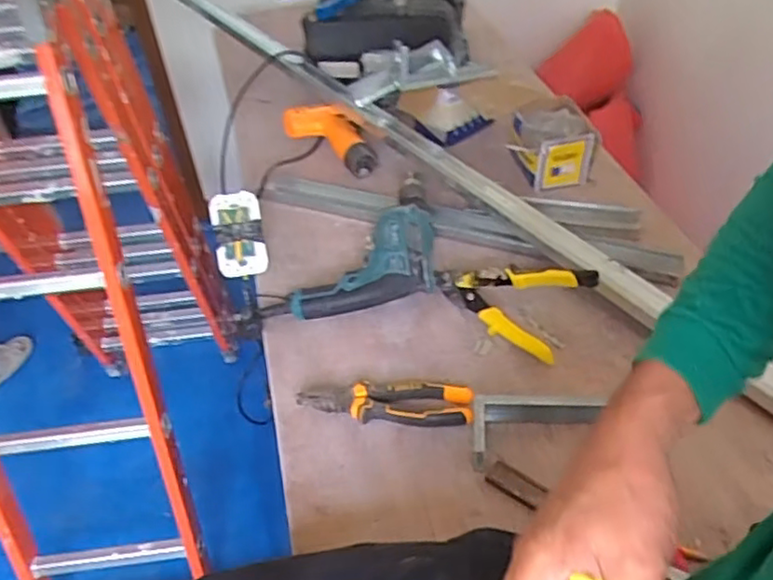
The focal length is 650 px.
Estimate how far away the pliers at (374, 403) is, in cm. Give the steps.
Edges: (297, 401), (473, 403)
Actual span across the line of sight ~ 19.7 cm
Apparent span = sqrt((473 - 297)**2 + (403 - 401)**2) = 176 px
Depth = focal length * actual span / apparent span = 650 * 19.7 / 176 = 72.8 cm
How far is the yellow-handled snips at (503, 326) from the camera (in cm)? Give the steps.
Edges: (437, 282), (599, 282)
Actual span across the line of sight ~ 20.2 cm
Apparent span = 599 - 437 = 162 px
Depth = focal length * actual span / apparent span = 650 * 20.2 / 162 = 81.0 cm
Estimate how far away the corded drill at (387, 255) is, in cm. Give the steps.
Edges: (257, 318), (417, 177)
Actual span across the line of sight ~ 29.0 cm
Apparent span = sqrt((417 - 257)**2 + (318 - 177)**2) = 213 px
Depth = focal length * actual span / apparent span = 650 * 29.0 / 213 = 88.5 cm
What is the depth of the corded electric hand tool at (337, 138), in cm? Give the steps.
Edges: (284, 110), (377, 165)
Actual span across the line of sight ~ 18.0 cm
Apparent span = sqrt((377 - 284)**2 + (165 - 110)**2) = 108 px
Depth = focal length * actual span / apparent span = 650 * 18.0 / 108 = 108.3 cm
